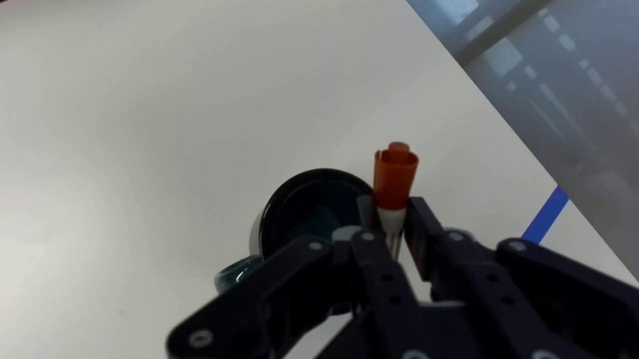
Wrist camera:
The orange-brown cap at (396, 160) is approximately 17 mm in width.
